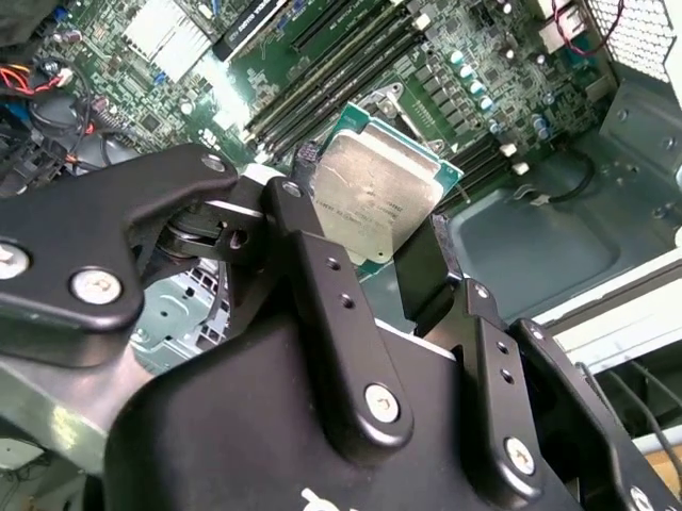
Query: For this image, determine the depth of the cpu at pixel (373, 192).
Options: 6.8 cm | 30.7 cm | 3.2 cm | 14.4 cm
Result: 14.4 cm
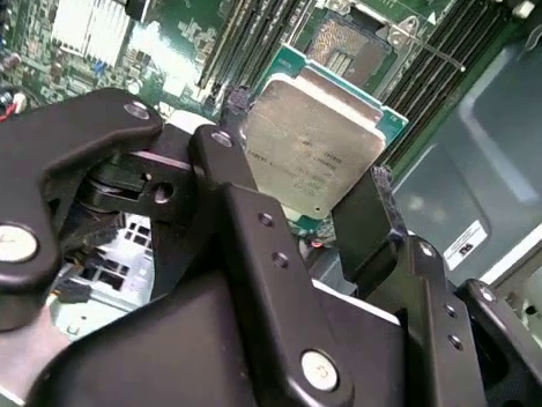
Query: For this image, determine the depth of the cpu at pixel (312, 150).
Options: 26.4 cm | 14.4 cm
Result: 14.4 cm
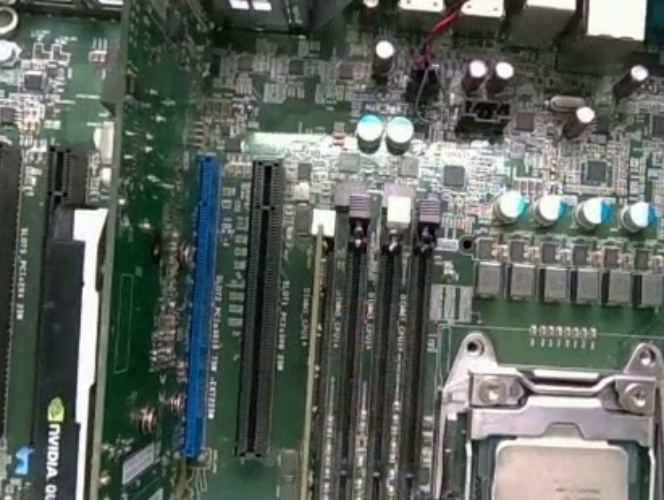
Query: For this image, determine the depth of the cpu cover at pixel (554, 406).
Options: 18.9 cm | 38.0 cm
Result: 18.9 cm
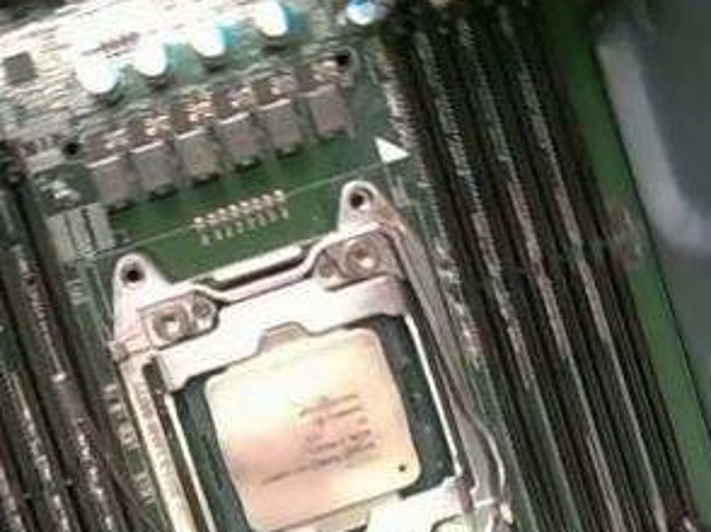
Query: For this image, determine the depth of the cpu cover at pixel (163, 332).
Options: 11.7 cm | 21.3 cm
Result: 21.3 cm
